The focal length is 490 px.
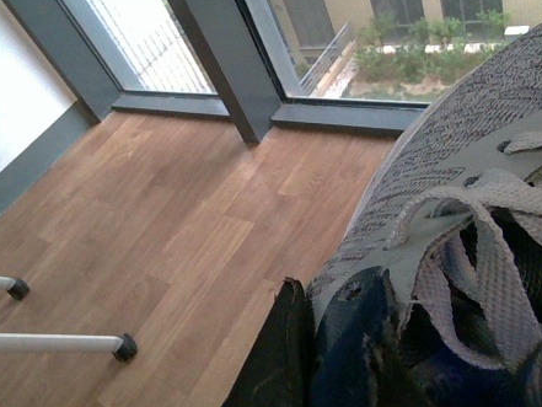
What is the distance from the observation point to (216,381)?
94.0 cm

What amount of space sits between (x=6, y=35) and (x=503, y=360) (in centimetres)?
189.7

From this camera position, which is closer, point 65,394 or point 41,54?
point 65,394

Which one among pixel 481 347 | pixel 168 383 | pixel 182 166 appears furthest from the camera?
pixel 182 166

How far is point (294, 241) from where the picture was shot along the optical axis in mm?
1112

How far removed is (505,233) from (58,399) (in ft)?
3.789

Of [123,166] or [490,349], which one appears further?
[123,166]

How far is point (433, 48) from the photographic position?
3.730 ft

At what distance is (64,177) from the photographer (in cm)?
176.1

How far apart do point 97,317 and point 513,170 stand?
1200 mm

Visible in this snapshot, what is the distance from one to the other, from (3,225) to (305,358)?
1.851 m

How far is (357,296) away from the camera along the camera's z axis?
84 mm

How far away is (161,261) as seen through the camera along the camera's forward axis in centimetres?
123.2

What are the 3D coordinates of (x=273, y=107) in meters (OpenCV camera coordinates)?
(0.007, -0.287, 1.461)

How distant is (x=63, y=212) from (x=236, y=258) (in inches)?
29.63

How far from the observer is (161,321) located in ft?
3.584

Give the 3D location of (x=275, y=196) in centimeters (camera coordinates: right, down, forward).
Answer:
(1.2, -1.9, 124.4)

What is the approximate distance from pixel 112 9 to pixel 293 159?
3.215ft

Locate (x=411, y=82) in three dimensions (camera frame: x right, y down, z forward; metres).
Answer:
(0.355, -0.306, 1.240)

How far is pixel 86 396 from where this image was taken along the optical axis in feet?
3.360

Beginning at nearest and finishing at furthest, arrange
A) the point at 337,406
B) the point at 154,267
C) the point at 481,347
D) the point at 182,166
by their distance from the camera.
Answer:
the point at 337,406 → the point at 481,347 → the point at 154,267 → the point at 182,166

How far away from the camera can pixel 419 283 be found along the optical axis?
0.086 m

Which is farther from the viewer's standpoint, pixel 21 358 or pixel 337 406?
pixel 21 358
